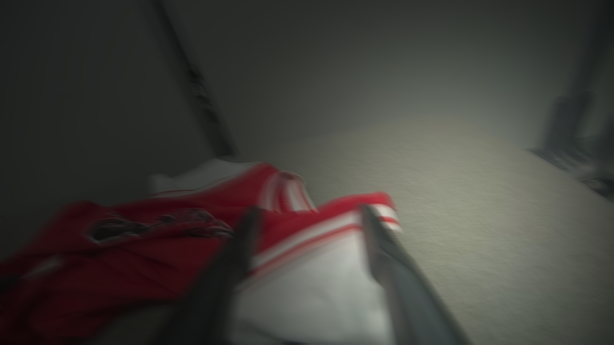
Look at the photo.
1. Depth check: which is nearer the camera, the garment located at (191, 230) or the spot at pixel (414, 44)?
the garment located at (191, 230)
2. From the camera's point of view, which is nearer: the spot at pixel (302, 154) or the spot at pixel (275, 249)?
the spot at pixel (275, 249)
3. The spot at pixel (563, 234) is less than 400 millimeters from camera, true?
yes
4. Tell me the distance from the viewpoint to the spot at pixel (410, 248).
roughly 200 millimeters
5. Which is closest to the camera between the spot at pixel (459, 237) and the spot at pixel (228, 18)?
the spot at pixel (459, 237)
